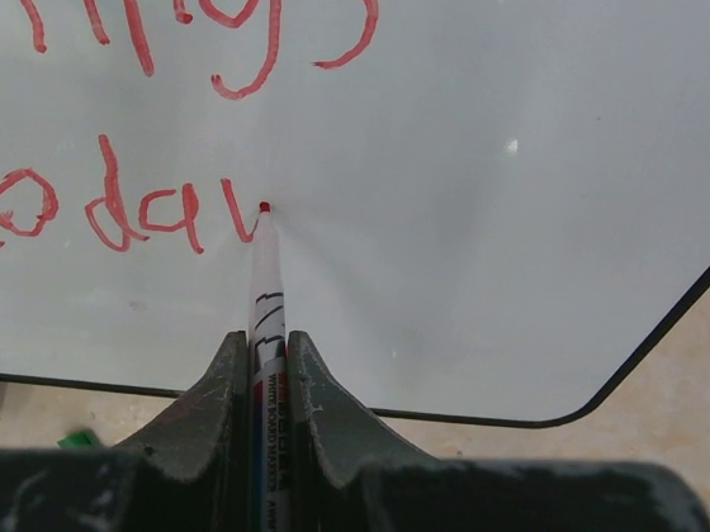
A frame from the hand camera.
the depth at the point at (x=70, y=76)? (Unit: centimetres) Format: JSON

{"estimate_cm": 14.8}

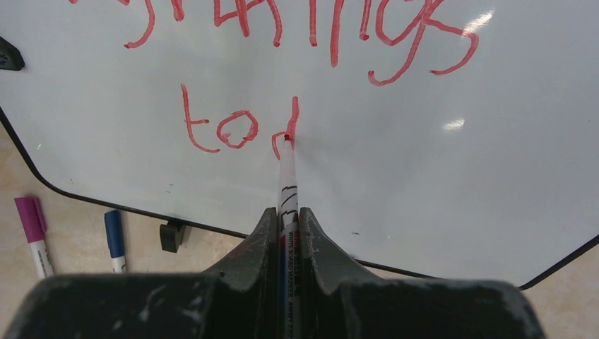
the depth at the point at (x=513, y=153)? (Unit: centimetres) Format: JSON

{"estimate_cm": 17.5}

